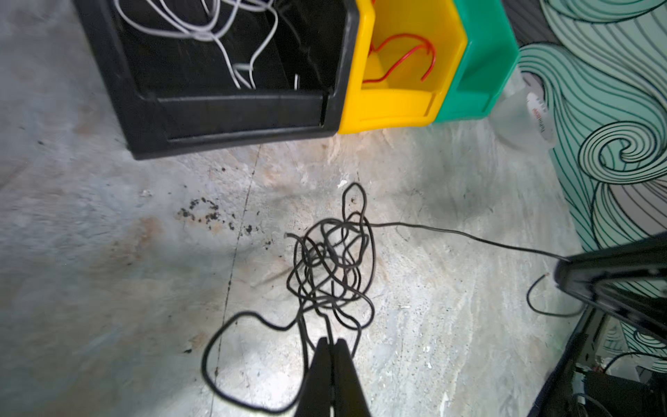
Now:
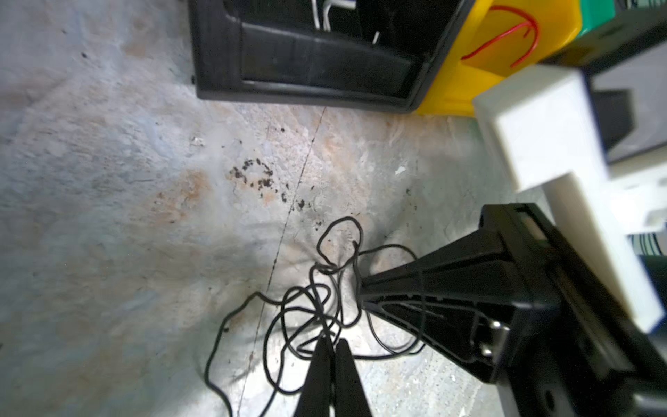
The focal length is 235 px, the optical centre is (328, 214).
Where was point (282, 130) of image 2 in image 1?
[223, 170]
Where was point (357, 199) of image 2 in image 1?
[303, 216]
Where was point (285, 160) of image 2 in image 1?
[229, 194]
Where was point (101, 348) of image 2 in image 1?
[72, 383]
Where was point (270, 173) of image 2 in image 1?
[216, 207]
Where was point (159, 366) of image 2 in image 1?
[128, 392]
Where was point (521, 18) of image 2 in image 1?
[417, 41]
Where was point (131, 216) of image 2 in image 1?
[91, 265]
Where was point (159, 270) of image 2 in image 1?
[121, 307]
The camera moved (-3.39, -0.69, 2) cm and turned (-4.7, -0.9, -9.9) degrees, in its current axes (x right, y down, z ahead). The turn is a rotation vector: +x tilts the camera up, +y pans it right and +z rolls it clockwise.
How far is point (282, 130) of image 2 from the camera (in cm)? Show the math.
Same point in image 1: (223, 170)
Lens distortion: small
Corrected for the turn = (223, 170) rotated by (4.7, 0.9, 9.9) degrees = (236, 133)
Disparity in x = 236 − 282 = -46 px
Pixels from centre = 236 − 328 = -92 px
Depth = (focal length × move right − pixels from centre × move ahead) ÷ disparity = (235 × (-3.39) − (-92) × 2) ÷ (-46) = (-796.65 − (-184)) ÷ (-46) = -612.65 ÷ (-46) = 13.3 cm
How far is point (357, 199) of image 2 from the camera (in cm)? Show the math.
Same point in image 1: (303, 216)
Lens distortion: small
Corrected for the turn = (303, 216) rotated by (4.7, 0.9, 9.9) degrees = (308, 193)
Disparity in x = 308 − 357 = -49 px
Pixels from centre = 308 − 328 = -20 px
Depth = (focal length × move right − pixels from centre × move ahead) ÷ disparity = (235 × (-3.39) − (-20) × 2) ÷ (-49) = (-796.65 − (-40)) ÷ (-49) = -756.65 ÷ (-49) = 15.4 cm
